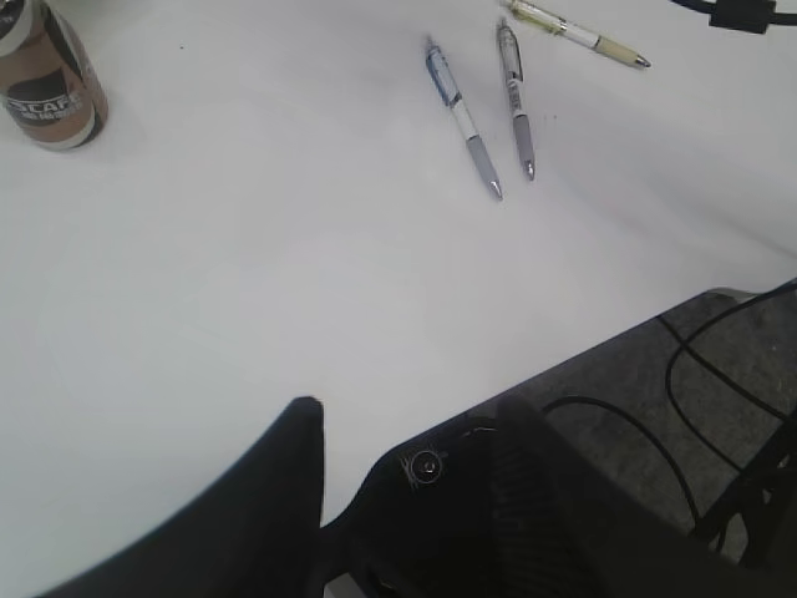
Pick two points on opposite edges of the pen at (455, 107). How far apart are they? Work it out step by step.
Real size ~ 14.3 cm
Opposite edges: (427, 44), (498, 199)
Size in the image = sqrt((498 - 427)**2 + (199 - 44)**2) = 170 px
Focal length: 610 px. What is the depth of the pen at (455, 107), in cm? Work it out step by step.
Distance from the camera = focal length * real size / size in the image = 610 * 14.3 / 170 = 51.3 cm
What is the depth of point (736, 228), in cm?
53.3
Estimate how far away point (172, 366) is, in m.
0.40
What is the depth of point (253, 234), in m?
0.44
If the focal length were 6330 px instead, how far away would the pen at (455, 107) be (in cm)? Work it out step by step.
Distance from the camera = focal length * real size / size in the image = 6330 * 14.3 / 170 = 532.5 cm
